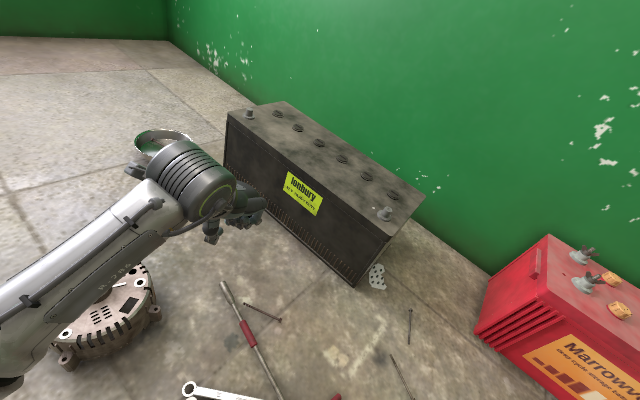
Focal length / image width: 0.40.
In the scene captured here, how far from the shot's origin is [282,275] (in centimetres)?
63.6

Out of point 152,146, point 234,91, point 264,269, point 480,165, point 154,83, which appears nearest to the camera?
point 264,269

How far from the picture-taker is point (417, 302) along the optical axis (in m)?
0.694

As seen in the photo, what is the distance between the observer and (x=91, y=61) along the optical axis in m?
1.071

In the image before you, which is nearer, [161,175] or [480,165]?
[161,175]

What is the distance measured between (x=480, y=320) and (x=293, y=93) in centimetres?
95.7

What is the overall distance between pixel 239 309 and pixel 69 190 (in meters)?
0.493

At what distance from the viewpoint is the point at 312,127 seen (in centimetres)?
77.0

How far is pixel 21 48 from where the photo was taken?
0.994m

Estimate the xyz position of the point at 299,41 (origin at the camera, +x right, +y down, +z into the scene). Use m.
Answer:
(-0.072, -0.556, 0.952)

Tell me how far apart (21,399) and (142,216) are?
373 millimetres

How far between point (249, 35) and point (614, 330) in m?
1.348

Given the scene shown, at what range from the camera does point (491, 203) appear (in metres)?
0.767

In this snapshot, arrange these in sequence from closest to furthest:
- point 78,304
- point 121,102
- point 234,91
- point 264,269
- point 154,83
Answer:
point 78,304 → point 264,269 → point 121,102 → point 154,83 → point 234,91

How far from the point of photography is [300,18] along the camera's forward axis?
3.005 ft

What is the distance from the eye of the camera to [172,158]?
29.0 centimetres

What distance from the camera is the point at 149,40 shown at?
4.522ft

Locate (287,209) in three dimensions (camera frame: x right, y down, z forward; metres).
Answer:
(-0.084, 0.025, 0.703)

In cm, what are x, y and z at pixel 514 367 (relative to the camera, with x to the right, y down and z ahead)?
(45.9, 39.5, 64.0)

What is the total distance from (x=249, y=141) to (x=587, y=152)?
780 millimetres

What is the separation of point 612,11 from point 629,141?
255 mm

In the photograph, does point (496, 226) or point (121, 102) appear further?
point (121, 102)
